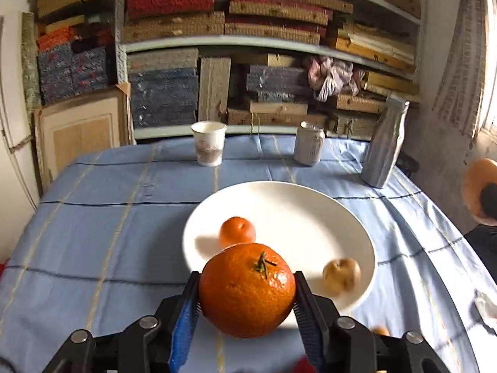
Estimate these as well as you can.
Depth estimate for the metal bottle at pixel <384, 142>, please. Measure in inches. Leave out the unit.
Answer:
16.8
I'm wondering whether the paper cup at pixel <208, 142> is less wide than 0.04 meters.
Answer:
No
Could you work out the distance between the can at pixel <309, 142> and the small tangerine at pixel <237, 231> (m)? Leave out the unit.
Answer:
0.315
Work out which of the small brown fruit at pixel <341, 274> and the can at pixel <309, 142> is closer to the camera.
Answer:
small brown fruit
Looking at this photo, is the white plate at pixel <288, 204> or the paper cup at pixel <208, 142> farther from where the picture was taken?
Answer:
paper cup
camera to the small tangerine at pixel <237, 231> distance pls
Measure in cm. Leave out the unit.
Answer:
28.5
